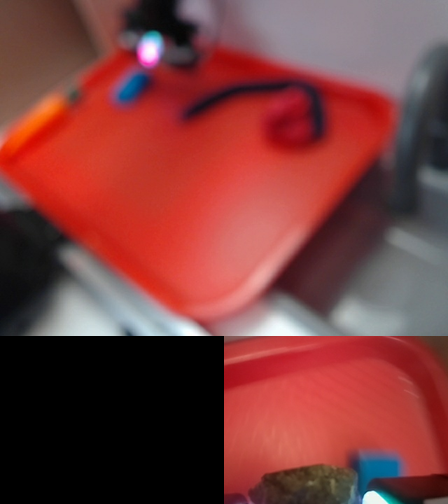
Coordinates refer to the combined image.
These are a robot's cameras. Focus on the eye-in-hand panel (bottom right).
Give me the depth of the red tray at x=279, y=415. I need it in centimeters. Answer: Close to 11.9 cm.
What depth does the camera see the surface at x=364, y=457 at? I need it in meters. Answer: Estimated at 0.121 m.
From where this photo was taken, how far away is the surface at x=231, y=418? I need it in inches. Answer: Close to 4.2 in.
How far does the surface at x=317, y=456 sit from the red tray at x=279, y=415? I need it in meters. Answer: 0.039 m
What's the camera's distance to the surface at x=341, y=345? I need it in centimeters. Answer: 12.8 cm from the camera.
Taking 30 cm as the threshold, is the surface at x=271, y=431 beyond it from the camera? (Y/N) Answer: N.
